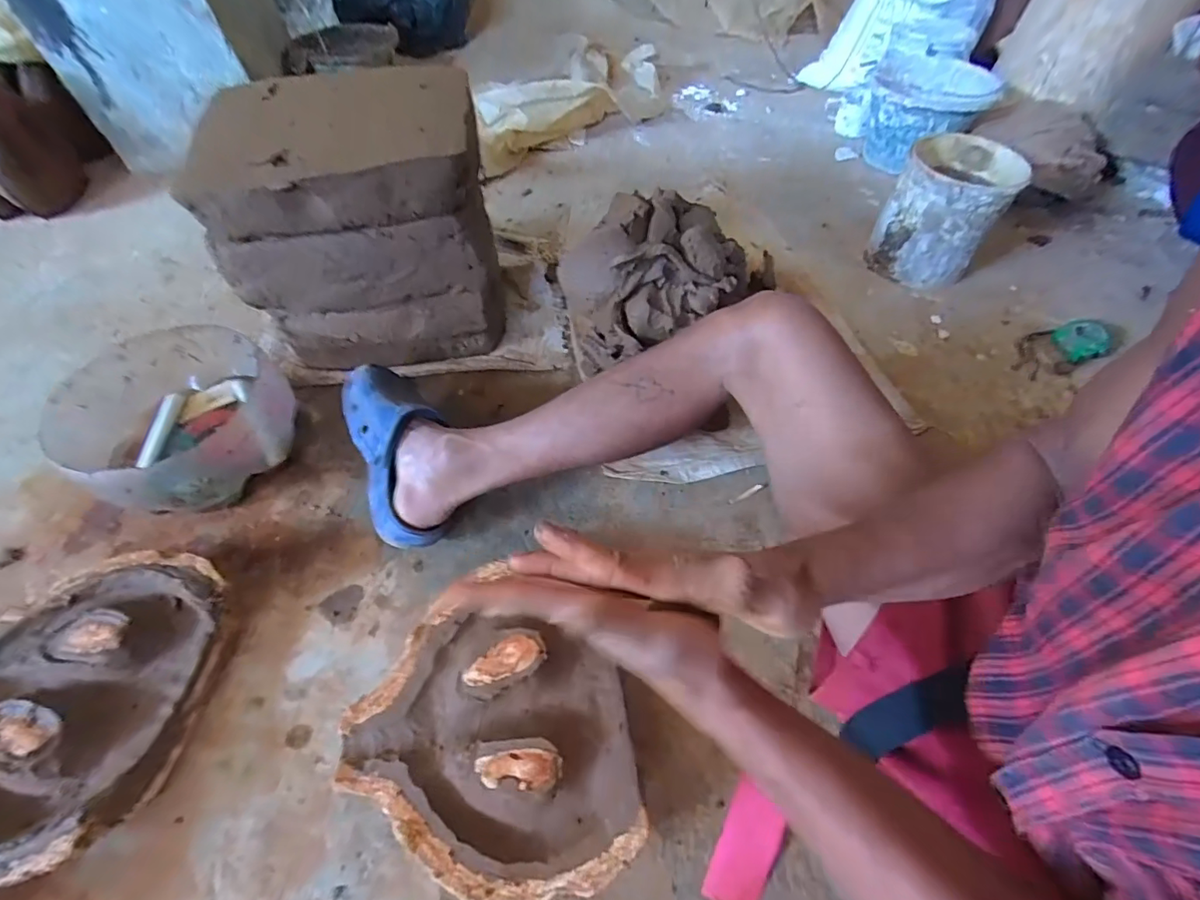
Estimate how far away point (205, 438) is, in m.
0.59
